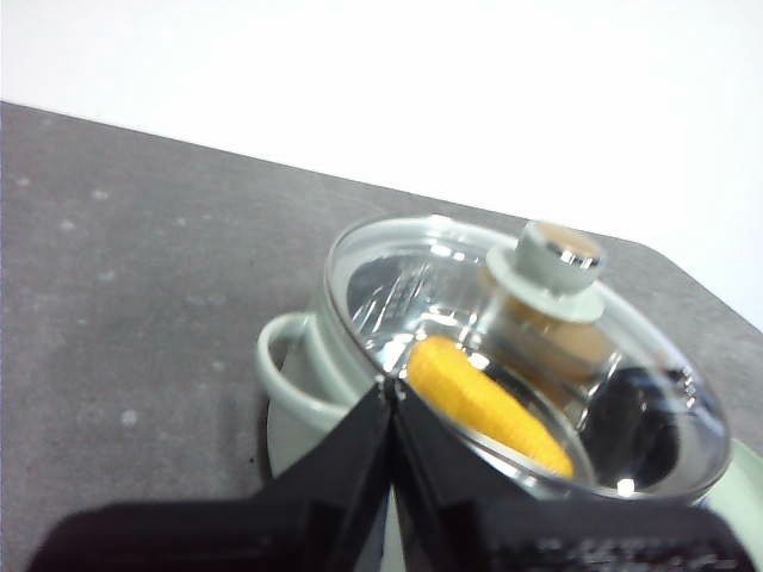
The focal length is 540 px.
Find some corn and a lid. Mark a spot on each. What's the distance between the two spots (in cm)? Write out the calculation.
Corn: at (441, 372), depth ≈ 34.6 cm
Lid: at (637, 420), depth ≈ 34.7 cm
Gap in the image plane ≈ 12.8 cm
Depth gap = 34.7 - 34.6 = 0.1 cm
Total distance = sqrt(gap in the image plane^2 + depth gap^2) = sqrt(12.8^2 + 0.1^2) = 12.8 cm
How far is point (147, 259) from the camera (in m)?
0.48
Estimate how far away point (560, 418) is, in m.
0.40
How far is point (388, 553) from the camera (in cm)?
24.1
